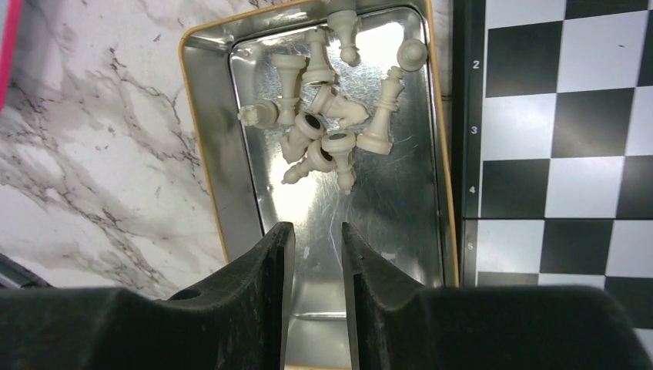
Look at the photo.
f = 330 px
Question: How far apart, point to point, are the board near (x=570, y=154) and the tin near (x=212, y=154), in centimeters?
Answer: 18.0 centimeters

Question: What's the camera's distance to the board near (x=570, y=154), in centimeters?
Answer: 16.3 centimeters

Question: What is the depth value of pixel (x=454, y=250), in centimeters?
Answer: 15.1 centimeters

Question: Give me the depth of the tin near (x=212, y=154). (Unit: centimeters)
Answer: 17.5 centimeters

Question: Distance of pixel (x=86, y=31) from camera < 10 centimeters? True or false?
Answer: false

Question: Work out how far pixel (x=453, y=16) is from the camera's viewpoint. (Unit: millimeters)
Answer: 170 millimeters

